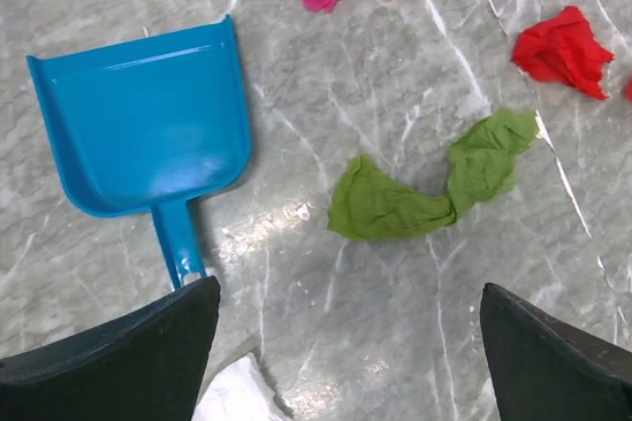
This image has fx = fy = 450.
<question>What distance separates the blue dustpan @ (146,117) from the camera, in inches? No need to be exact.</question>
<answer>11 inches</answer>
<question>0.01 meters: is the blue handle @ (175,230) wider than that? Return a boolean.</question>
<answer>true</answer>
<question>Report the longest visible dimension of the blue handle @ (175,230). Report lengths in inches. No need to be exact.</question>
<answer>2 inches</answer>
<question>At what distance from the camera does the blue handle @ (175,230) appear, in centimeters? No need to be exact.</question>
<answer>28 centimeters</answer>
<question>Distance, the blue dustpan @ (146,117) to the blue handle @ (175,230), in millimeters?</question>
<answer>79 millimeters</answer>
